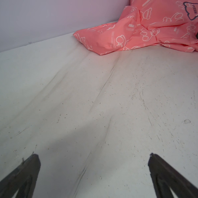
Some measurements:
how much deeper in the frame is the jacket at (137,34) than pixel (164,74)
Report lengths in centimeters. about 8.1cm
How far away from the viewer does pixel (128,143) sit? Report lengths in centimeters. about 21.5cm
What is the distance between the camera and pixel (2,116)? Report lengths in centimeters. about 23.1cm
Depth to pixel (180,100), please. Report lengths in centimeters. about 27.5cm
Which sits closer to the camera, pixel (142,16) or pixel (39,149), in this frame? pixel (39,149)
